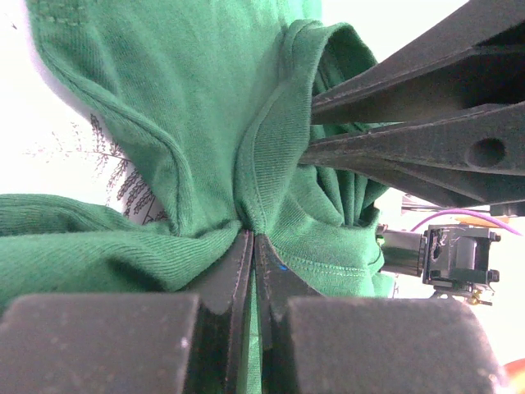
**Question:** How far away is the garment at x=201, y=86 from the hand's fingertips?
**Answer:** Around 7.0 cm

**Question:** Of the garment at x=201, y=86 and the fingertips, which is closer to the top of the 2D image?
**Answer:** The garment at x=201, y=86

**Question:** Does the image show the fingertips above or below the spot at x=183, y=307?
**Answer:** Above

